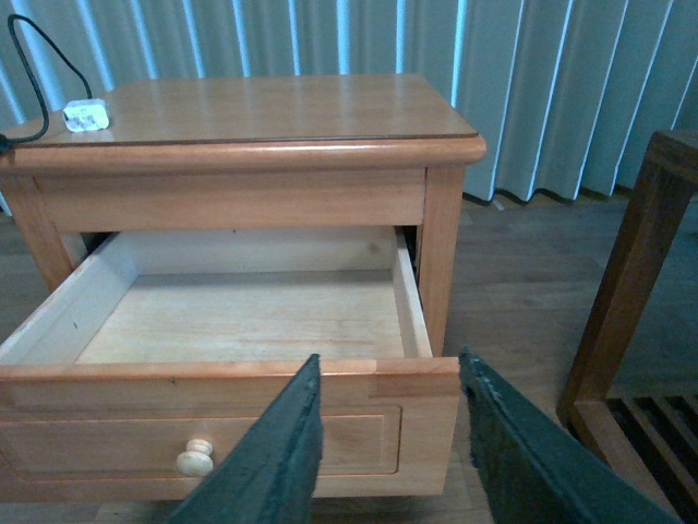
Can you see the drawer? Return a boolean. True
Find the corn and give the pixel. No corn in this image.
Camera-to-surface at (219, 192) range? 42.3 centimeters.
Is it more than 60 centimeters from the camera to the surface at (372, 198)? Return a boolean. False
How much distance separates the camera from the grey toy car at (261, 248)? Not in frame.
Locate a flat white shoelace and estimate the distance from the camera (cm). Not in this picture.
